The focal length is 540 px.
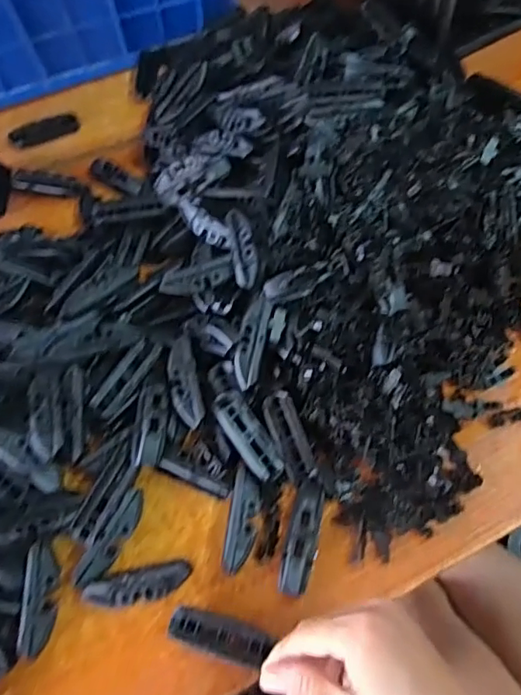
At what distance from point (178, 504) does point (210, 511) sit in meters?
0.025

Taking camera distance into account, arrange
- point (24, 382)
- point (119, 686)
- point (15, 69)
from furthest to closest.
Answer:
point (15, 69)
point (24, 382)
point (119, 686)

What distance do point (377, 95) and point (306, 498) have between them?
0.345 meters

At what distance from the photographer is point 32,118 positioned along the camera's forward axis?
0.607 meters

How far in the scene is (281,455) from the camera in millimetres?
414

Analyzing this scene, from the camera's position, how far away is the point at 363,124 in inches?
17.63

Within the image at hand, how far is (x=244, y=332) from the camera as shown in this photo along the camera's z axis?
0.425 meters

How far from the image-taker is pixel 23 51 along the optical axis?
57.3 centimetres

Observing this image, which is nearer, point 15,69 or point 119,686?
point 119,686

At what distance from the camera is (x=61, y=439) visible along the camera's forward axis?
420 millimetres

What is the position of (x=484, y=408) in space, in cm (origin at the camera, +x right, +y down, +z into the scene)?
(18.3, 4.8, 43.5)

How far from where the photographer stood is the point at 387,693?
275 mm

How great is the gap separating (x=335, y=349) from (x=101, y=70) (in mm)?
473

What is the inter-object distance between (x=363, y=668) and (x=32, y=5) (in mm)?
622

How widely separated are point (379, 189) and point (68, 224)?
31.7 cm

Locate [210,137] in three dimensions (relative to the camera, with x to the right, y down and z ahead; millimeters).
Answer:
(-47, -203, 508)

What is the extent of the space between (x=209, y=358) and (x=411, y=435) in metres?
0.172

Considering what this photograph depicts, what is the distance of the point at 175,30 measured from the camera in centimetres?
62.6

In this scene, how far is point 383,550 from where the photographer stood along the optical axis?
40.2 centimetres

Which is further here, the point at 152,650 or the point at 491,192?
the point at 491,192

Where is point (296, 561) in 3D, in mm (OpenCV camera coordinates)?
(27, 145, 391)

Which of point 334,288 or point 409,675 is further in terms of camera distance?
point 334,288

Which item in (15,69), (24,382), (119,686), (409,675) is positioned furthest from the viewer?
(15,69)
